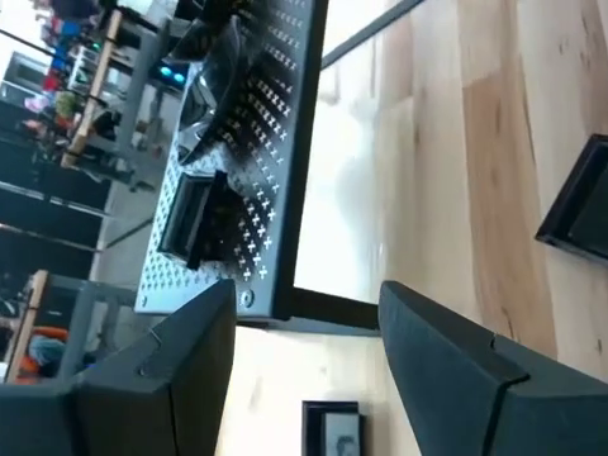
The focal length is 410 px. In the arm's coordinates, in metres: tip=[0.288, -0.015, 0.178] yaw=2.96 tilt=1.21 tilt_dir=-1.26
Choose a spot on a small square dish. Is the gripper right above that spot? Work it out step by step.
Small square dish: at (331, 424)
Spot straight below the gripper: (584, 404)
Offset right in the picture ≈ -0.171 m
Offset up in the picture ≈ 0.014 m, after correcting for the viewing angle (in raw pixels, the point is below the landing spot)
Picture right, in the arm's axes = (cos(yaw), sin(yaw)) = (cos(2.96), sin(2.96)) = (-0.984, 0.181)
Picture up, in the arm's axes = (-sin(yaw), cos(yaw)) = (-0.181, -0.984)
Move = offset right × picture right + offset up × picture up = -0.171 × (-0.984, 0.181) + 0.014 × (-0.181, -0.984) = (0.166, -0.045) m
Goal = tip + move = (0.288, -0.015) + (0.166, -0.045) = (0.454, -0.060) m
Distance to move = √(0.166² + (-0.045)²) = 0.172 m
Lined up (within 0.02 m)? 0.172 ≥ 0.02, so no
